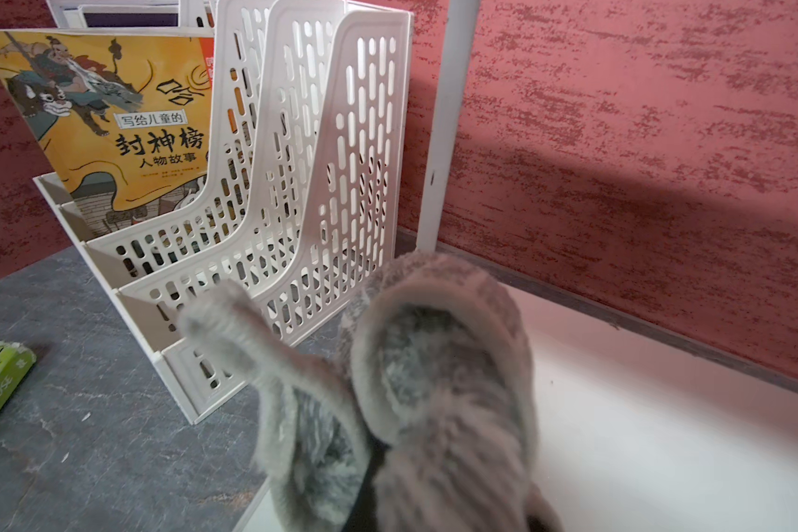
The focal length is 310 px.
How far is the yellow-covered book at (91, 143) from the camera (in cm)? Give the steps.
Real size ~ 17.7 cm
Edge pixels: (91, 229), (93, 32)
Size in the image = sqrt((93 - 91)**2 + (229 - 32)**2) = 197 px
Distance from the camera = focal length * real size / size in the image = 310 * 17.7 / 197 = 27.9 cm
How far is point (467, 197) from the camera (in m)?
0.463
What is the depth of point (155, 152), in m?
0.327
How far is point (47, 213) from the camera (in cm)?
42.1
